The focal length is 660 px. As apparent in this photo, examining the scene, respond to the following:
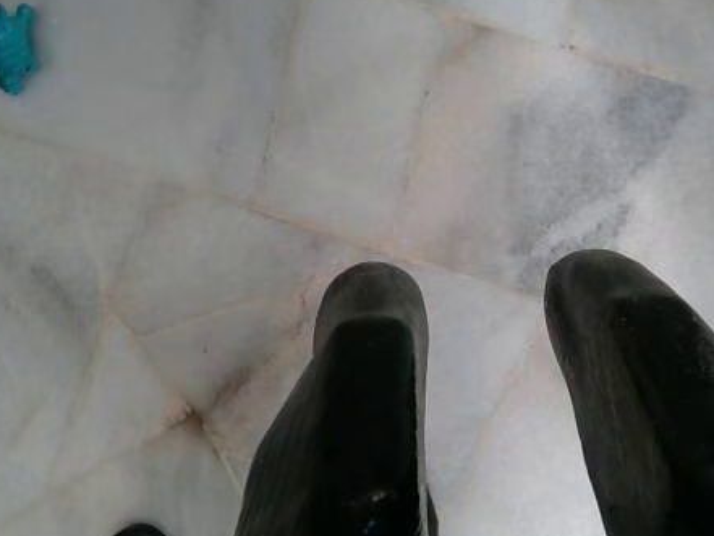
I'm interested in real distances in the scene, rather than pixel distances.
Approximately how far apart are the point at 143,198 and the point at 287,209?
0.499 feet

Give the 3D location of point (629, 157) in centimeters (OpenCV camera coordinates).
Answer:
(27.5, -11.1, 63.8)

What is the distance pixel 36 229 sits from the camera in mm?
716

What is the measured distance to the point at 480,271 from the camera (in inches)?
25.40

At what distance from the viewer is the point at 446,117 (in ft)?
2.187

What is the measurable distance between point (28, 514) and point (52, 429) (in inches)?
3.44

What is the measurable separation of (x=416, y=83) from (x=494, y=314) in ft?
0.822

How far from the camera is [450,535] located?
0.623 meters

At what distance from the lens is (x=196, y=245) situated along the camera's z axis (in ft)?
2.257

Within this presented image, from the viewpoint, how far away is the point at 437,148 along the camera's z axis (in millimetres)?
664

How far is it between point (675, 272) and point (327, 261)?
34.7 cm

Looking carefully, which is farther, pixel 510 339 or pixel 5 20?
pixel 5 20

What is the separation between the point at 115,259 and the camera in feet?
2.294

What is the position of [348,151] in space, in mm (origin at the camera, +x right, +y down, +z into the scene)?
(-7, -119, 677)

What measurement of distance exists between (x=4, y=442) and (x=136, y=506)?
0.507 ft

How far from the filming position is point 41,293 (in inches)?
27.87

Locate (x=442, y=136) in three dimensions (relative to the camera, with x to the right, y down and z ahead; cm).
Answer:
(8.9, -13.4, 66.5)

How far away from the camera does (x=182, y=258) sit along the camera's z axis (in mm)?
689

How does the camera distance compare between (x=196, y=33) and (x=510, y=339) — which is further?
(x=196, y=33)

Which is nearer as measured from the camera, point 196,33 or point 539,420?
point 539,420

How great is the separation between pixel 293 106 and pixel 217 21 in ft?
0.410
